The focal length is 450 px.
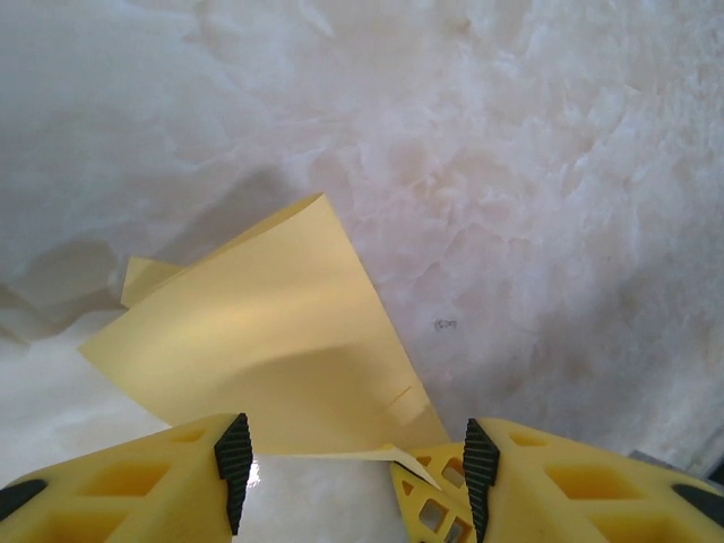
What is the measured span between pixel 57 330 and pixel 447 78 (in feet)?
0.665

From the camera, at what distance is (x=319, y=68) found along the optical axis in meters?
0.188

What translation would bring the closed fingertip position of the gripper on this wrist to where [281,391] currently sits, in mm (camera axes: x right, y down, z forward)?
(-30, 12, 81)

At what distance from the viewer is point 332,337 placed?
18.4 centimetres

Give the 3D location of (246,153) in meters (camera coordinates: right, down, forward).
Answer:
(-0.042, -0.047, 0.172)

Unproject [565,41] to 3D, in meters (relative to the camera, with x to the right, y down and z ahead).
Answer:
(0.131, -0.145, 0.274)

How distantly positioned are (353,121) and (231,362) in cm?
11.5

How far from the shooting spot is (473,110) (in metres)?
0.234

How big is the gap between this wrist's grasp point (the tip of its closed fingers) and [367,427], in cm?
10.9

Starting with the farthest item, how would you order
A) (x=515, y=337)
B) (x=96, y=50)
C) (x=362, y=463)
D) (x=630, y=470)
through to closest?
(x=515, y=337)
(x=362, y=463)
(x=96, y=50)
(x=630, y=470)

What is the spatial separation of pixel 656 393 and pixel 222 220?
0.342m

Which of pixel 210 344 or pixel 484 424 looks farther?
pixel 210 344

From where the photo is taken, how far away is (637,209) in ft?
1.041

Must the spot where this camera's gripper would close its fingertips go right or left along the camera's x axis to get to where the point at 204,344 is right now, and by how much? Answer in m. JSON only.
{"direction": "left", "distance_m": 0.054}

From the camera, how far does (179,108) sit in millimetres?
160

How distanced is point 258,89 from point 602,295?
25.2 centimetres

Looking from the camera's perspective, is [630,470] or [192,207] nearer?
[630,470]

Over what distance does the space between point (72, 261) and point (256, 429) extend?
0.289 ft

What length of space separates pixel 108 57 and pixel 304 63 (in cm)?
7.4

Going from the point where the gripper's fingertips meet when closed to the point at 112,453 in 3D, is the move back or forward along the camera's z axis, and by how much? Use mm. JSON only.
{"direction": "back", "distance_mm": 22}

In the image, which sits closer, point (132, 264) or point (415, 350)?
point (132, 264)

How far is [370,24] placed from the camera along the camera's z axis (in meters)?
0.201

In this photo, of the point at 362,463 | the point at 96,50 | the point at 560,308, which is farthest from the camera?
the point at 560,308

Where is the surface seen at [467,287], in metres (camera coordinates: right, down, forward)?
(0.059, 0.007, 0.232)

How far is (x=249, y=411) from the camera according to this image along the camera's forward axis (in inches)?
6.68

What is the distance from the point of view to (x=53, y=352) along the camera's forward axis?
0.141 metres

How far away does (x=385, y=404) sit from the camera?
0.201 meters
